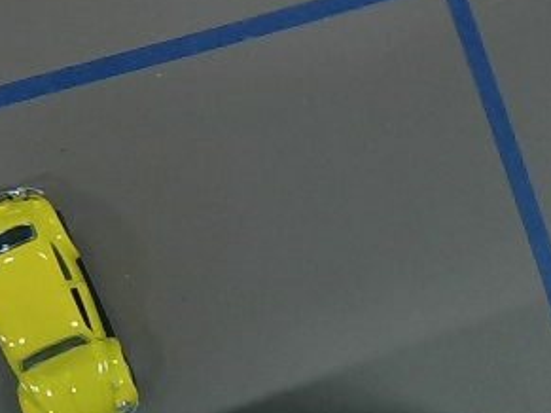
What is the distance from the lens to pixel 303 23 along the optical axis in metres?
0.421

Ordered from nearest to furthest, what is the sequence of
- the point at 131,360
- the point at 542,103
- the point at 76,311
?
the point at 76,311
the point at 131,360
the point at 542,103

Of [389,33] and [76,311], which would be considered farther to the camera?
[389,33]

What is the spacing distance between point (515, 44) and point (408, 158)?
0.256ft

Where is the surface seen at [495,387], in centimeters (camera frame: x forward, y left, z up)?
(41.1, -10.3, -8.5)

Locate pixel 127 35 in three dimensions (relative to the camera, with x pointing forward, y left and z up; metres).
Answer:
(0.413, 0.070, 0.081)

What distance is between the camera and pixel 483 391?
41.1 centimetres

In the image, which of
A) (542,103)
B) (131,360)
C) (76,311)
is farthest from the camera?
(542,103)

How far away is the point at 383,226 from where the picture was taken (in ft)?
1.360

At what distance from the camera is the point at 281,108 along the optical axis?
0.416 meters

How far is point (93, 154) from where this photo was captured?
40.7cm

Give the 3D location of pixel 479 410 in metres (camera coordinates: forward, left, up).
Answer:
(0.410, -0.096, -0.095)

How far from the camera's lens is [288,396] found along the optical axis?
40.4 centimetres

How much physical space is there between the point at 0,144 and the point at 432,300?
0.704ft

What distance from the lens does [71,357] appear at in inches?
14.51

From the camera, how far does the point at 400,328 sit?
0.410 metres

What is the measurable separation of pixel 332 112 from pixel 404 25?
0.056m

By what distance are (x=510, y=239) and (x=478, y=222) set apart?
0.69 inches

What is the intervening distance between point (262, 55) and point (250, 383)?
154 mm

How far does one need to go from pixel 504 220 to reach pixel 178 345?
0.165 m

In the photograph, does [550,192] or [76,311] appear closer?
[76,311]

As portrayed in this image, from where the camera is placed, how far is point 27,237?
0.368 m
